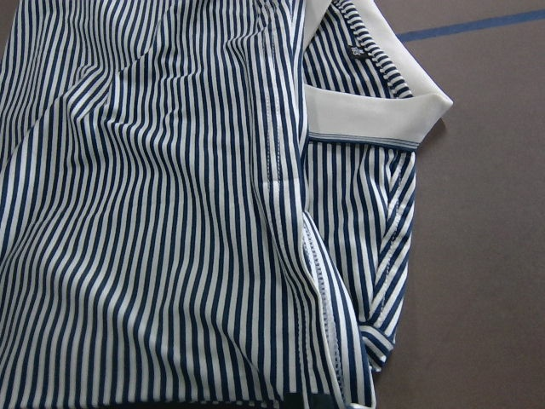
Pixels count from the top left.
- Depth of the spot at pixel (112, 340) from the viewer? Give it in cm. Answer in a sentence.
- The spot at pixel (112, 340) is at a depth of 21.9 cm.
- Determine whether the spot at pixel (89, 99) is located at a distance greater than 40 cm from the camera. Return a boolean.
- false
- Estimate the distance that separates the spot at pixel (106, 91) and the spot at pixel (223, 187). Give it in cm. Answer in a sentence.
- The real-world distance between the spot at pixel (106, 91) and the spot at pixel (223, 187) is approximately 14.5 cm.
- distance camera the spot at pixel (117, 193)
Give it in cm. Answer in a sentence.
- In this image, the depth of the spot at pixel (117, 193) is roughly 27.0 cm.
